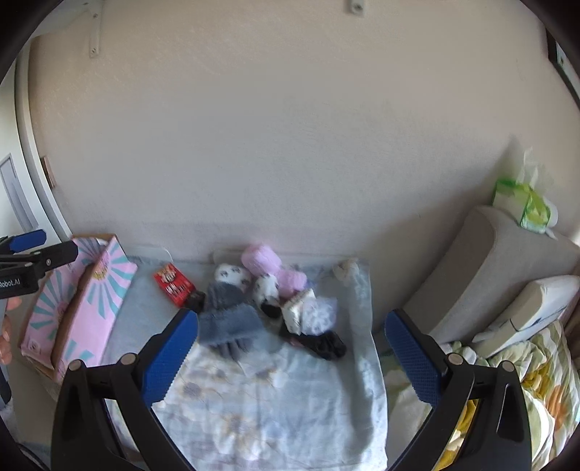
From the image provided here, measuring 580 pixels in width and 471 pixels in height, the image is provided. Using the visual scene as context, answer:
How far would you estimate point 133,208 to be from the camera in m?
0.339

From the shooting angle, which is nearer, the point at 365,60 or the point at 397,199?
the point at 365,60

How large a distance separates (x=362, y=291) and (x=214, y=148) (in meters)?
0.334

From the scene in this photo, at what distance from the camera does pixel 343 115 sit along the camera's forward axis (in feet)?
0.813

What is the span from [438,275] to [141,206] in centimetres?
61.5

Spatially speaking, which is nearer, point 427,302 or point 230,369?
point 230,369

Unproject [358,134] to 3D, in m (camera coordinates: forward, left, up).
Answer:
(0.264, -0.094, 0.144)

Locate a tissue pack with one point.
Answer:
(522, 203)

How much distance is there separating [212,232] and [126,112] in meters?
0.260

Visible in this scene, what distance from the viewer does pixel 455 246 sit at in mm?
359

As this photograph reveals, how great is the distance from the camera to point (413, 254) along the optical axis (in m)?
0.406

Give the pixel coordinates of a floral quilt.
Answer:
(544, 391)

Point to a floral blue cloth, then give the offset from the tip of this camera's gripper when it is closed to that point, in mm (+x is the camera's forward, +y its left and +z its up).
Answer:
(261,406), offset (134, 41, -204)

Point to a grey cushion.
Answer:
(482, 268)

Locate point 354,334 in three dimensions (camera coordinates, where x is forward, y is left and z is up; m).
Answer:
(0.325, -0.105, -0.147)

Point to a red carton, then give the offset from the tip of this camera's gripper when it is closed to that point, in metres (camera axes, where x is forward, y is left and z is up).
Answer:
(173, 285), offset (0.239, 0.213, -0.043)

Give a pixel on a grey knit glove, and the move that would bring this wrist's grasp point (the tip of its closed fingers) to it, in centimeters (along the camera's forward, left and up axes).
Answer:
[228, 319], offset (16.9, 8.6, -7.3)

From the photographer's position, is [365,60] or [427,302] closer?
[365,60]

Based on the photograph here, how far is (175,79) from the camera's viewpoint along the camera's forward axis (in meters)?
0.208

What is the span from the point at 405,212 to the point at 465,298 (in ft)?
0.773

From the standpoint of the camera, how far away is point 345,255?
1.347ft

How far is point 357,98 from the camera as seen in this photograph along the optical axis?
23.0 centimetres

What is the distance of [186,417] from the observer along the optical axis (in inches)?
9.23
